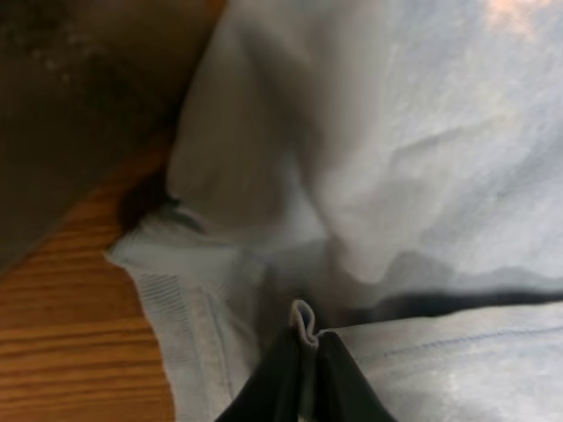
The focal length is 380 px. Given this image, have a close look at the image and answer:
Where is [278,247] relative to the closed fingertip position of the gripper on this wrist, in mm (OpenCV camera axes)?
(-7, -22, 33)

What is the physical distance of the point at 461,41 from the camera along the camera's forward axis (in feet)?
0.33

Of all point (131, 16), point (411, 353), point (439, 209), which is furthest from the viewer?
point (411, 353)

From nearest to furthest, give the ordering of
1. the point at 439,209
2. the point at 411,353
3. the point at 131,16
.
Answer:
the point at 131,16
the point at 439,209
the point at 411,353

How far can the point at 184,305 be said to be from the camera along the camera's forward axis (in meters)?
0.14

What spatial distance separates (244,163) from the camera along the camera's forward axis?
0.12 meters

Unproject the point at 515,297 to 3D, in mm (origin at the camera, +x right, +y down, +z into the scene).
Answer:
(82, 30, 127)

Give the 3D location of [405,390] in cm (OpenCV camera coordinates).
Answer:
(4.9, 7.0, 14.5)

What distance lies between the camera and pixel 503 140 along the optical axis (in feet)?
0.36

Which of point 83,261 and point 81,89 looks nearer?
point 81,89

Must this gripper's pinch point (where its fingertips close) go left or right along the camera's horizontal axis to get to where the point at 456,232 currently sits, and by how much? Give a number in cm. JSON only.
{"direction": "right", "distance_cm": 5.1}

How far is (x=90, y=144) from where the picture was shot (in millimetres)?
105

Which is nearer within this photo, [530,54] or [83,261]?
[530,54]

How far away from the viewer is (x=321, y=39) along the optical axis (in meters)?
0.10

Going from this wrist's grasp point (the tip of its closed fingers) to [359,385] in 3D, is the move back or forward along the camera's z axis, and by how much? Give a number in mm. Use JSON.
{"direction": "back", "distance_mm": 28}

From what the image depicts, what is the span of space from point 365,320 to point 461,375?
46 mm

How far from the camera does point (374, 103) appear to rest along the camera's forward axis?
0.356ft

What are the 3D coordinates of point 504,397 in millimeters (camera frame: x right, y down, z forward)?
(88, 74, 143)

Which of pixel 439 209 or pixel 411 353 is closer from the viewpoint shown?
pixel 439 209

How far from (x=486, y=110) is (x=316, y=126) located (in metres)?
0.05

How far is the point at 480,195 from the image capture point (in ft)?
0.38

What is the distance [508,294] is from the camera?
0.13 m

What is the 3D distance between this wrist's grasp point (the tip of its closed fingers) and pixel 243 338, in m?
0.05

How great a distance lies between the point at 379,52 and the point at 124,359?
144 mm

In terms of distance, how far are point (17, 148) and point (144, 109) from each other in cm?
3.2

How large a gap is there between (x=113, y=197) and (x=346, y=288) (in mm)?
84
